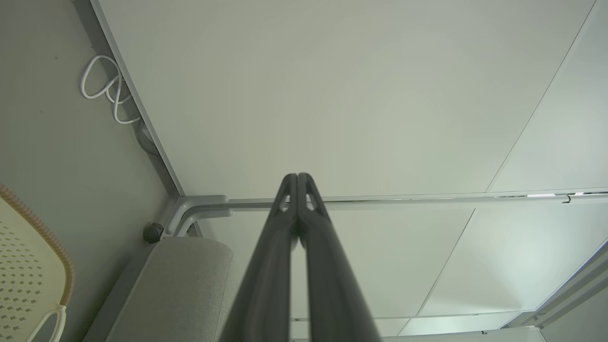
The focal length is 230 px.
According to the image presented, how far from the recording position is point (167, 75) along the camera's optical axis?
614 mm

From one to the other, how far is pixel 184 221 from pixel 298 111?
607 mm

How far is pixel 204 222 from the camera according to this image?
3.137 feet

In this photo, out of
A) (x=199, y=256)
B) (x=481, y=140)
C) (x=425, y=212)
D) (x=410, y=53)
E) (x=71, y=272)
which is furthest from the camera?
(x=425, y=212)

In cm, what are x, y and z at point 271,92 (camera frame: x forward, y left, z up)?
(64.2, 8.9, 19.7)

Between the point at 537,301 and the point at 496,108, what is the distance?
1.525 meters

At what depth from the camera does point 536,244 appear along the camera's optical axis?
3.418 ft

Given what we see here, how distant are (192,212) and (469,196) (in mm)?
1072

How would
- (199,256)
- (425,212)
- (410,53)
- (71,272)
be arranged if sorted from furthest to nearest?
1. (425,212)
2. (199,256)
3. (410,53)
4. (71,272)

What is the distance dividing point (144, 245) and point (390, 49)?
937 mm

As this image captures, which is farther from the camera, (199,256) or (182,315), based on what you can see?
(199,256)

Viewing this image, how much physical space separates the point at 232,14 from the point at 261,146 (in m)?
0.362

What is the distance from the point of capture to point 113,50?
575 mm

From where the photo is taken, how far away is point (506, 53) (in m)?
0.583

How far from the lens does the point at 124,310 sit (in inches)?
20.74

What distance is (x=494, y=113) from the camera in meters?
0.680

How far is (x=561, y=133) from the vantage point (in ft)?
2.369

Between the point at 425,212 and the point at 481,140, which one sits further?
the point at 425,212

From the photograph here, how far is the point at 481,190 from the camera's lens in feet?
2.805

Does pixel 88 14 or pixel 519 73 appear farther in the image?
pixel 519 73

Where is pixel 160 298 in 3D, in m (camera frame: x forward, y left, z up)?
(0.544, 0.348, -0.328)

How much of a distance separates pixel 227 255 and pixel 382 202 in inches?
22.78

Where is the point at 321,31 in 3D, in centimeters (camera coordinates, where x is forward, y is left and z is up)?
(55.7, -4.2, 32.1)
